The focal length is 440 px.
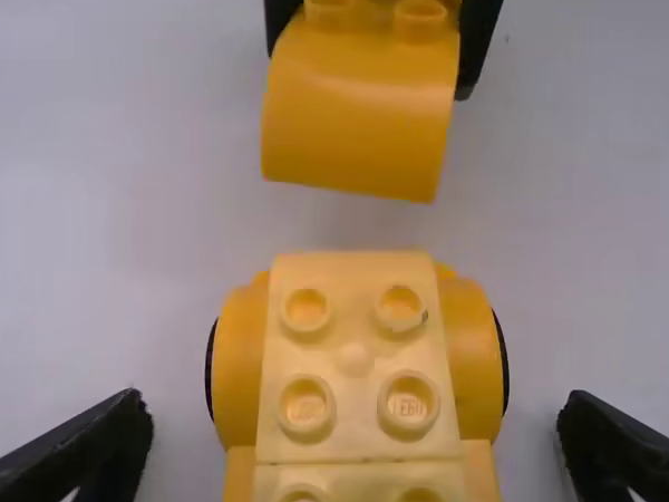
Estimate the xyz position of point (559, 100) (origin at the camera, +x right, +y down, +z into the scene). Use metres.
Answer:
(0.091, -0.061, 0.174)

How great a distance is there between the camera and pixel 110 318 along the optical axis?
12.6 cm

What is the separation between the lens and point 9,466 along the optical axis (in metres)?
0.063

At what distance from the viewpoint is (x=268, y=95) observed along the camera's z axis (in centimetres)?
7.9

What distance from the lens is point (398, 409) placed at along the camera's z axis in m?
0.069

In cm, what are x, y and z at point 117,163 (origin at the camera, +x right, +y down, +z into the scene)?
(-8.0, -3.2, 16.4)

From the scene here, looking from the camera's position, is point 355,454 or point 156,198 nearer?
point 355,454

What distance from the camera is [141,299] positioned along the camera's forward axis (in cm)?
13.0

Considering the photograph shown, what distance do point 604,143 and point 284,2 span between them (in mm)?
132

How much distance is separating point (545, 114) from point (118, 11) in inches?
8.57

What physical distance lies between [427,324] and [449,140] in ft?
0.348

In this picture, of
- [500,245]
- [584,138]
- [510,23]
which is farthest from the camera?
[510,23]

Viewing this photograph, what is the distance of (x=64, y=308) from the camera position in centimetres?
12.9

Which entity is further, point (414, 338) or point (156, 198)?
point (156, 198)

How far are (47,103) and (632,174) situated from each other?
0.232 m

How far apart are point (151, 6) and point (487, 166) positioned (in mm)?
198

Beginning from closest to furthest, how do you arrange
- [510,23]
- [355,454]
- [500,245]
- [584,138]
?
1. [355,454]
2. [500,245]
3. [584,138]
4. [510,23]

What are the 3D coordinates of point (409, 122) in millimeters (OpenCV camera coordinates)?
(13, -22, 76)

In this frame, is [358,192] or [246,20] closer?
[358,192]

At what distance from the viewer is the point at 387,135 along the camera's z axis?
0.077m

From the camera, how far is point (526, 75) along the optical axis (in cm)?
18.5

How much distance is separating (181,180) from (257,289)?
0.274 feet

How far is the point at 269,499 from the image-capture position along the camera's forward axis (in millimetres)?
63
